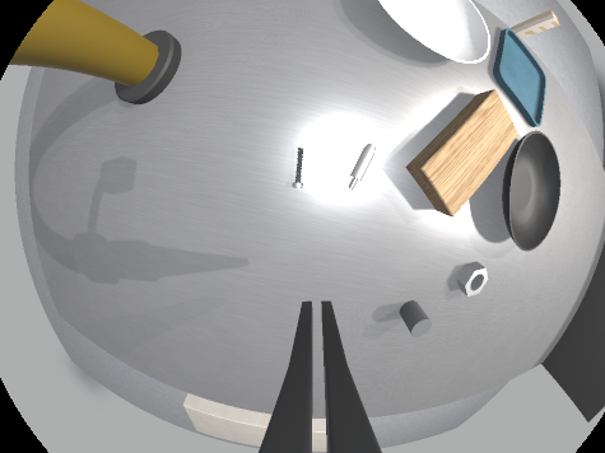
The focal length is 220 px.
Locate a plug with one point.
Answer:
(362, 164)

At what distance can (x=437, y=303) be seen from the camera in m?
0.233

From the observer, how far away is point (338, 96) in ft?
0.558

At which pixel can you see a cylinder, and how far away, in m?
[415, 318], 0.200 m

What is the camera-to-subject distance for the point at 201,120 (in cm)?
17.6

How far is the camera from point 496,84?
0.149 metres

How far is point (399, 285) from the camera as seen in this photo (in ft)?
0.734

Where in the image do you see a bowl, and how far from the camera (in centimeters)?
(531,190), 18.1 centimeters

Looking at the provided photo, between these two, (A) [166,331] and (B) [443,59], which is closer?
(B) [443,59]

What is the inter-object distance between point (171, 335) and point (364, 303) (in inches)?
11.16

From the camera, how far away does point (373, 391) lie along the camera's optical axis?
0.290m

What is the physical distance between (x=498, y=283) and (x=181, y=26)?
1.817 feet

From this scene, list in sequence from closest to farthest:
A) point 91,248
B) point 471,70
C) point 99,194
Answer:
point 471,70, point 99,194, point 91,248

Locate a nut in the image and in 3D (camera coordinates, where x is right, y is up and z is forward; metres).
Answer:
(468, 275), at (0.203, -0.060, 0.205)

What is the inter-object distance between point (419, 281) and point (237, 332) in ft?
0.773

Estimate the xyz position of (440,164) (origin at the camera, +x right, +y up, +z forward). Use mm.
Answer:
(118, 54, 154)

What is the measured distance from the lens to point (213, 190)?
0.196m

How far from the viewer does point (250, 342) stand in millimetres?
251

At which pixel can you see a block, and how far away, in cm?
[464,153], 14.9 cm

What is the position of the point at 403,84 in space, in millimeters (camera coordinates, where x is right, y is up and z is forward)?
(97, 141, 163)

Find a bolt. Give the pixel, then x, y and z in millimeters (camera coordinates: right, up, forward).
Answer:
[298, 169], at (-4, 50, 184)

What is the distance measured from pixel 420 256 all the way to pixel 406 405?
390 millimetres

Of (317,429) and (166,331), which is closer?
(166,331)
